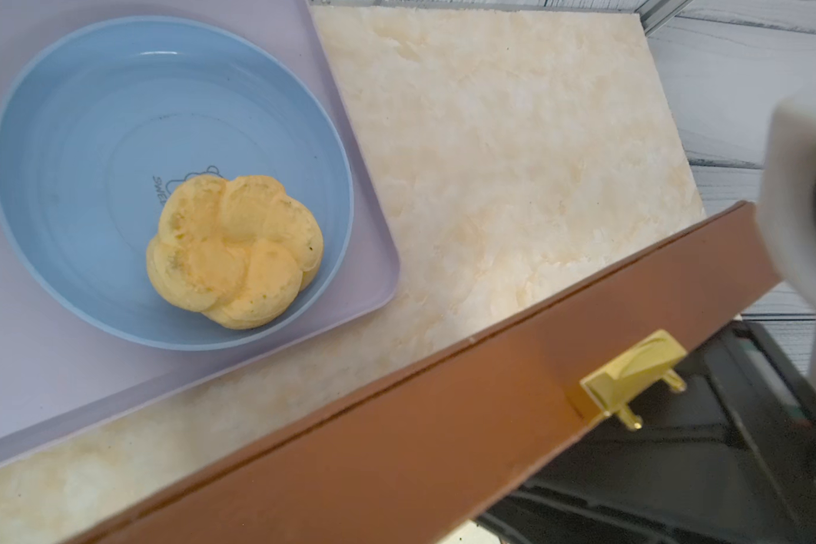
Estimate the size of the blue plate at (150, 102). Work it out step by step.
Real span: about 19.1 cm
Edge pixels: (104, 329), (240, 38)
Apparent span = sqrt((240 - 104)^2 + (329 - 38)^2) = 321 px
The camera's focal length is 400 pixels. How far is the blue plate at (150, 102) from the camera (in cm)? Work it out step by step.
Depth = focal length * real span / apparent span = 400 * 19.1 / 321 = 23.8 cm
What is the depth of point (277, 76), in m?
0.272
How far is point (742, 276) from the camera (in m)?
0.120
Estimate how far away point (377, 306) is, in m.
0.292
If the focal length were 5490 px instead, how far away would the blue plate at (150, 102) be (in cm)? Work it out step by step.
Depth = focal length * real span / apparent span = 5490 * 19.1 / 321 = 326.7 cm
